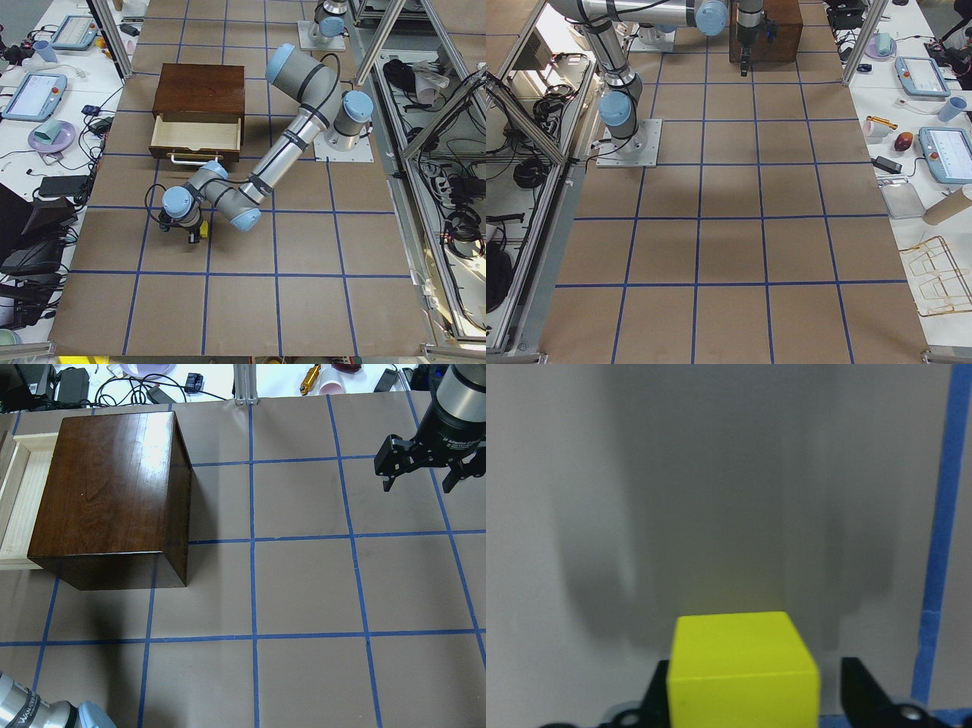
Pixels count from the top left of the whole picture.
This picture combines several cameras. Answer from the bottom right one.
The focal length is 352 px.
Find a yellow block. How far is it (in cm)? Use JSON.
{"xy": [742, 667], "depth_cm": 11.6}
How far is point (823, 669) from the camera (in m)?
0.172
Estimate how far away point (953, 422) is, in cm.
15.0
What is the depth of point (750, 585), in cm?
16.0
